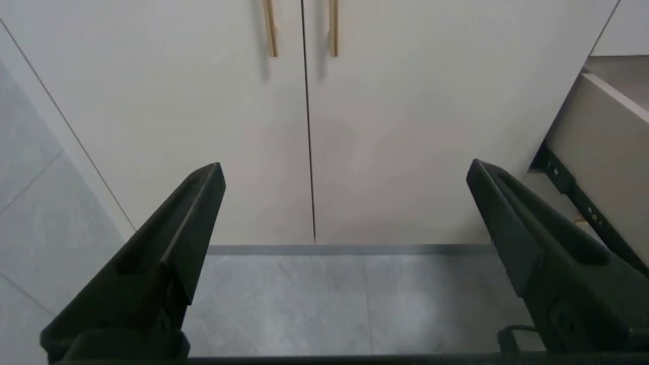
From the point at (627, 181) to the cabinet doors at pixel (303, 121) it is 18.7 in.
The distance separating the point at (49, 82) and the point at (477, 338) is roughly 37.9 in.
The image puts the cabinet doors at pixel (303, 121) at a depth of 22.2 in.
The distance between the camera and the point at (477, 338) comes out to 29.7 in.
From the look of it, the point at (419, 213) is 28.5 in from the camera.
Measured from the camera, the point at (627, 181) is 17.6 in away.
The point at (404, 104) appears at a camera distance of 21.2 in.
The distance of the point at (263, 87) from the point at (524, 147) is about 18.8 in.
